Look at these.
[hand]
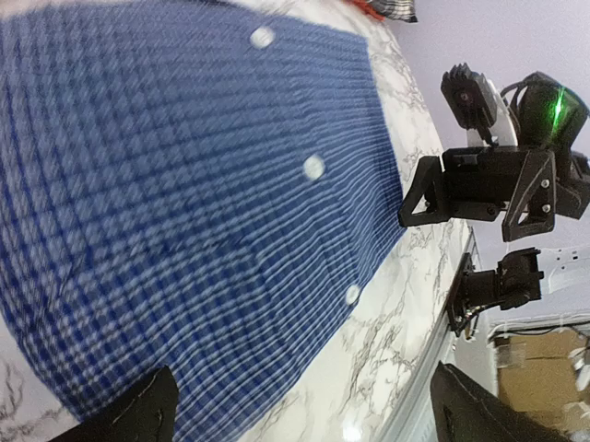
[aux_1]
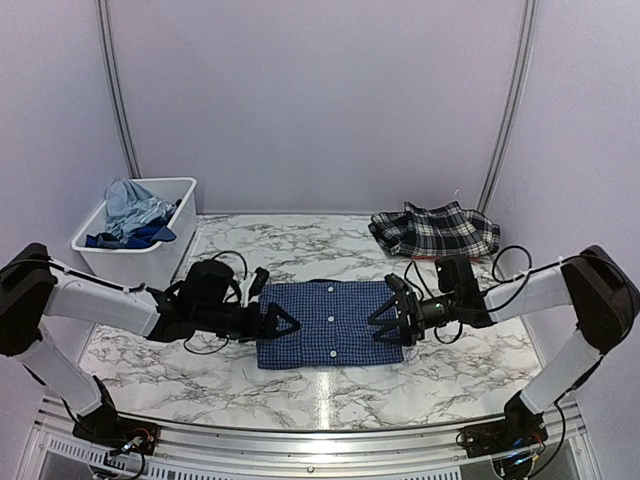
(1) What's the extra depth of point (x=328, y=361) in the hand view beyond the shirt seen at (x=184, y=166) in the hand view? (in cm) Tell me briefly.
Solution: About 9.1 cm.
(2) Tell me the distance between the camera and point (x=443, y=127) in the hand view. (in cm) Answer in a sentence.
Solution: The depth is 58.3 cm.
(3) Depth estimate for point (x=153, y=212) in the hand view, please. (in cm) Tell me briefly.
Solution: Somewhere near 11.2 cm.
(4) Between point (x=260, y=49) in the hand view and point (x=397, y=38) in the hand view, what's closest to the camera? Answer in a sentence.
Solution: It looks like point (x=260, y=49) in the hand view is nearer.
